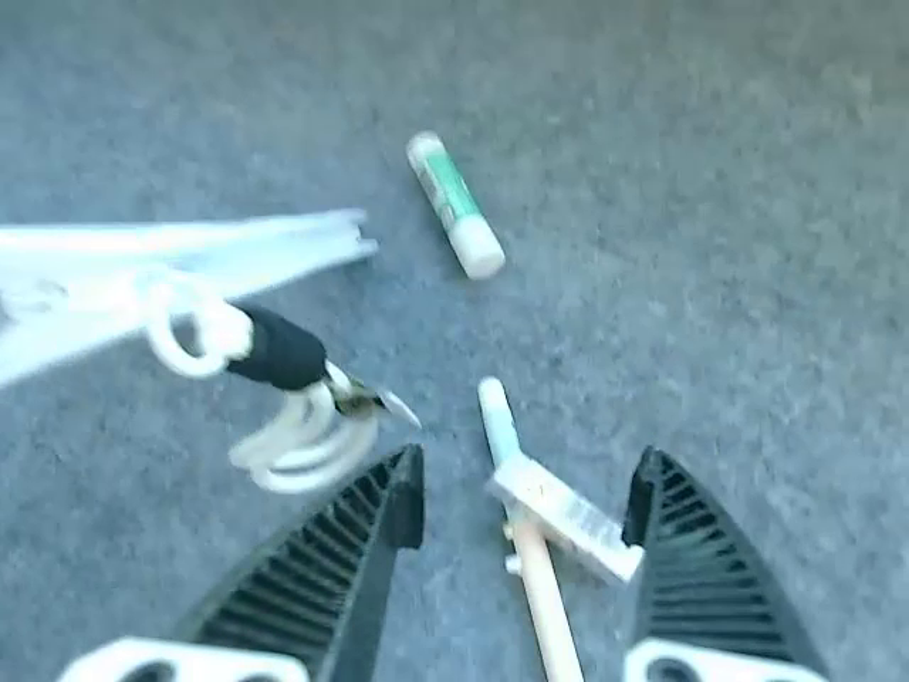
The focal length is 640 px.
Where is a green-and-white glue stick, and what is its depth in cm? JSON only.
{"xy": [455, 222], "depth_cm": 29.8}
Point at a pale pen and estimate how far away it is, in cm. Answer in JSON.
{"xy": [533, 546], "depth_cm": 23.8}
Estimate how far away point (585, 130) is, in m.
0.331
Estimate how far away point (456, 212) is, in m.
0.299
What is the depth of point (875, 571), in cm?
22.2
